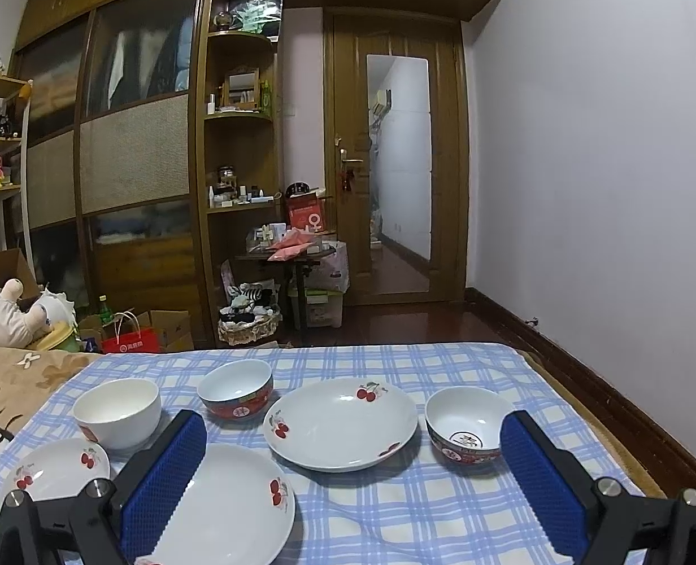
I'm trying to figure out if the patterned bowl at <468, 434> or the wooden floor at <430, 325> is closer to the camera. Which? patterned bowl
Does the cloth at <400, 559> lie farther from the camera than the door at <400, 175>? No
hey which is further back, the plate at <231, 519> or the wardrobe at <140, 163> wardrobe
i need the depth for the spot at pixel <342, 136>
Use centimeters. 198.6
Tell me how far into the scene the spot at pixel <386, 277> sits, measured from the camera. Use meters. 2.279
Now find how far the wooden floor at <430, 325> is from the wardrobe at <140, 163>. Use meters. 1.754
